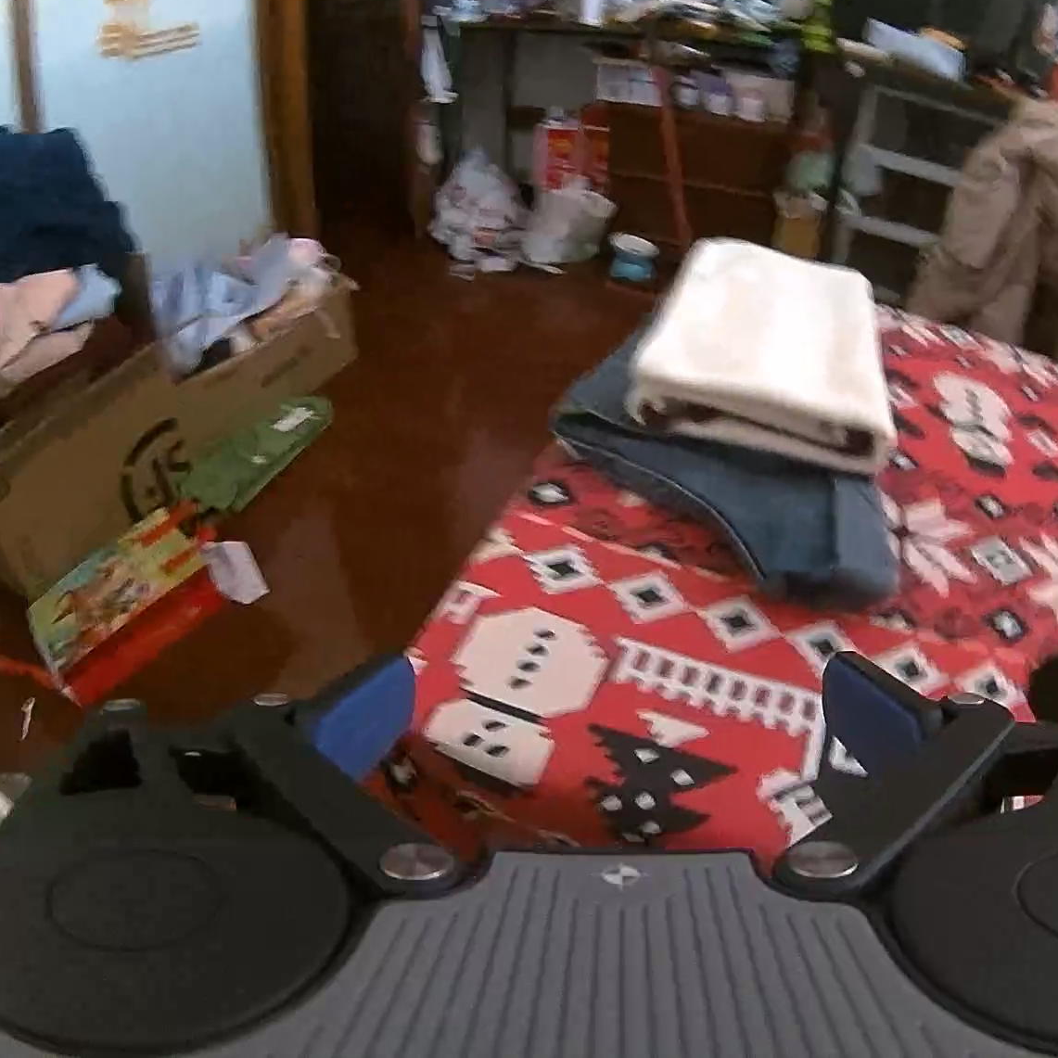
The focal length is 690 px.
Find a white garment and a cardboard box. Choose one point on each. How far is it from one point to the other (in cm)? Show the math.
White garment: pixel (758, 336), depth ≈ 39.2 cm
Cardboard box: pixel (57, 486), depth ≈ 76.0 cm
Gap in the image plane ≈ 90.8 cm
Depth gap = 76.0 − 39.2 = 36.8 cm
Straight-line distance = √(gap in the image plane² + depth gap²) = √(90.8² + 36.8²) = 98.0 cm
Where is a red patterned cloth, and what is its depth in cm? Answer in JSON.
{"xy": [609, 687], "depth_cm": 28.3}
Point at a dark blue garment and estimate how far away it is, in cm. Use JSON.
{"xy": [805, 528], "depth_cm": 33.6}
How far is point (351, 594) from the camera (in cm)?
96.6
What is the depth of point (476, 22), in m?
1.707
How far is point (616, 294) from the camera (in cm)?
177.4
